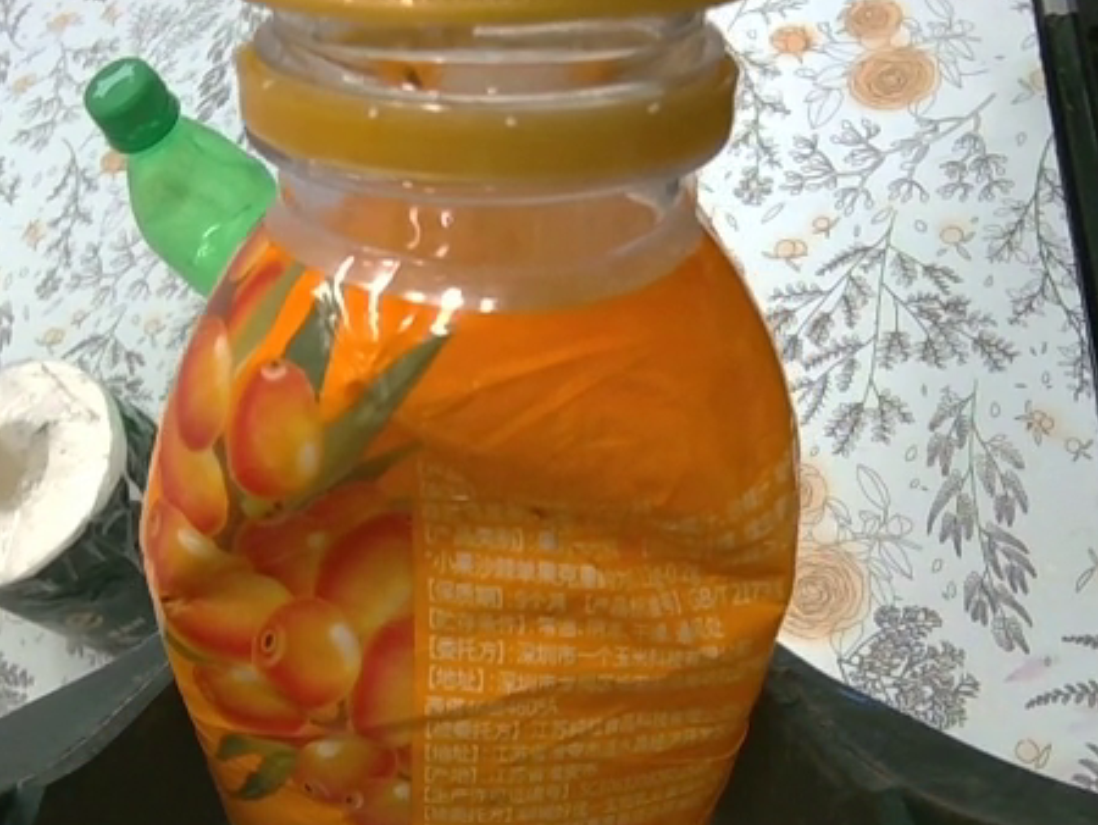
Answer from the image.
### If a cloth were dragged sideways across the view toward the right, which would be the final one it met, the dark green cap at (128, 101) or the orange bottle at (469, 521)? Format: JSON
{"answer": "the orange bottle"}

### Raising the minimum range of a depth filter until one of the dark green cap at (128, 101) or the orange bottle at (469, 521) is dropped, which goes first? Format: JSON
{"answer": "the orange bottle"}

### If a sheet slid horizontally across the camera's lens and covered the orange bottle at (469, 521) before the dark green cap at (128, 101), which side did it come in from, left or right? Format: JSON
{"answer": "right"}

### After a quarter turn clockwise of the image, which of the dark green cap at (128, 101) or the orange bottle at (469, 521) lies closer to the right edge? Format: JSON
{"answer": "the dark green cap"}

### Suppose the green bottle at (198, 191) and the orange bottle at (469, 521) traded spots. Would the green bottle at (198, 191) then be nearer the camera than the orange bottle at (469, 521)? Format: JSON
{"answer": "yes"}

